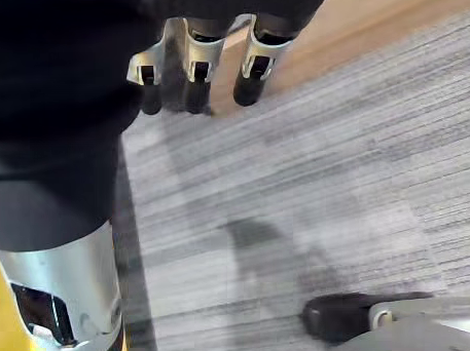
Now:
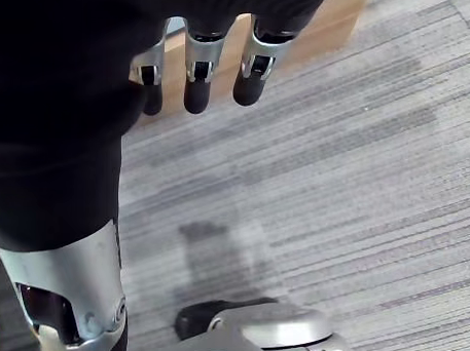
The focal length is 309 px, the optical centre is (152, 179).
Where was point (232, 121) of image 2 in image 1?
[368, 89]
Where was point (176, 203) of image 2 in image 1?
[298, 183]
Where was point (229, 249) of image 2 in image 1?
[368, 236]
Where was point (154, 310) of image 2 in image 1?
[275, 300]
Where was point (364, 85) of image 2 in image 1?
out of view
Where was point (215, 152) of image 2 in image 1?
[346, 125]
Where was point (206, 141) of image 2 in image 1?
[333, 113]
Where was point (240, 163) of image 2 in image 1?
[379, 137]
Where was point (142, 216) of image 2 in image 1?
[256, 197]
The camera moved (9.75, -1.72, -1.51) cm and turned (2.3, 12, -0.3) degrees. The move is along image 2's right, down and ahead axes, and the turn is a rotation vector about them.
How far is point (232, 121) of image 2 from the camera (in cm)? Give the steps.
Same point in image 1: (368, 89)
Lens distortion: small
With the camera's turn undone = (368, 89) rotated by (-2.3, -12, 0.3) degrees = (282, 112)
Parallax in x = 282 - 232 = 50 px
Pixels from centre = 282 - 152 = 130 px
Depth = (focal length * move right - pixels from centre * move ahead) / parallax = (309 * 9.75 - 130 * (-1.51)) / 50 = (3012.75 - (-196.3)) / 50 = 3209.05 / 50 = 64.2 cm
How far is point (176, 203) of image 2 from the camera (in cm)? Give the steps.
Same point in image 1: (298, 183)
Lens distortion: small
With the camera's turn undone = (298, 183) rotated by (-2.3, -12, 0.3) degrees = (225, 195)
Parallax in x = 225 - 176 = 49 px
Pixels from centre = 225 - 152 = 73 px
Depth = (focal length * move right - pixels from centre * move ahead) / parallax = (309 * 9.75 - 73 * (-1.51)) / 49 = (3012.75 - (-110.23)) / 49 = 3122.98 / 49 = 63.7 cm
